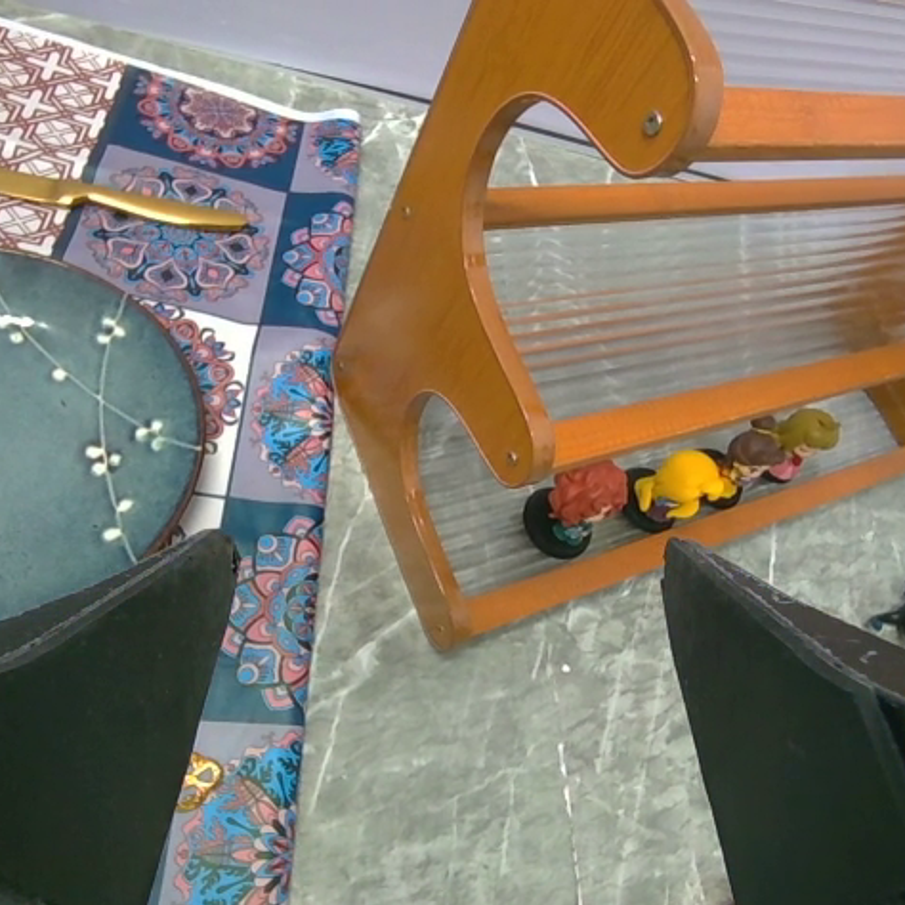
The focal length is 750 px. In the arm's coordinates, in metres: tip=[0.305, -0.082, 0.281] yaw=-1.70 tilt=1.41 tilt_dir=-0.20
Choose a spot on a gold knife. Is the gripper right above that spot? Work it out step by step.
Gold knife: at (65, 191)
Where the gripper would land: (258, 744)
Error right in the picture ≈ -0.164 m
Error up in the picture ≈ 0.303 m
Picture right, in the arm's axes = (cos(yaw), sin(yaw)) = (cos(-1.70), sin(-1.70)) = (-0.129, -0.992)
Picture up, in the arm's axes = (-sin(yaw), cos(yaw)) = (0.992, -0.129)
Move = error right × picture right + error up × picture up = -0.164 × (-0.129, -0.992) + 0.303 × (0.992, -0.129) = (0.322, 0.124) m
Target = tip + move = (0.305, -0.082) + (0.322, 0.124) = (0.627, 0.042) m
Length of the move = √(0.322² + 0.124²) = 0.345 m
Lined up (within 0.02 m)? 0.345 ≥ 0.02, so no
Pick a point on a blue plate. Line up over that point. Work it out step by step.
Blue plate: at (18, 485)
Where the gripper would land: (258, 744)
Error right in the picture ≈ -0.135 m
Error up in the picture ≈ 0.109 m
Picture right, in the arm's axes = (cos(yaw), sin(yaw)) = (cos(-1.70), sin(-1.70)) = (-0.129, -0.992)
Picture up, in the arm's axes = (-sin(yaw), cos(yaw)) = (0.992, -0.129)
Move = error right × picture right + error up × picture up = -0.135 × (-0.129, -0.992) + 0.109 × (0.992, -0.129) = (0.126, 0.120) m
Target = tip + move = (0.305, -0.082) + (0.126, 0.120) = (0.431, 0.038) m
Length of the move = √(0.126² + 0.120²) = 0.174 m
Lined up before the move (within 0.02 m)? 0.174 ≥ 0.02, so no
